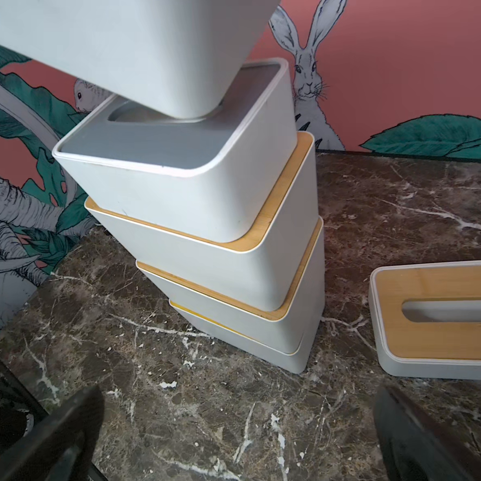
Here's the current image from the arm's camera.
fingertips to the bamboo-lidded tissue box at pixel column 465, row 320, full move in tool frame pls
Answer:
Right: 28.6 cm, then down: 14.5 cm, then forward: 20.6 cm.
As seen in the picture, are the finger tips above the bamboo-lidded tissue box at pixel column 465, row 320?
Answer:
No.
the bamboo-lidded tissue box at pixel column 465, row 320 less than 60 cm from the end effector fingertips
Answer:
Yes.
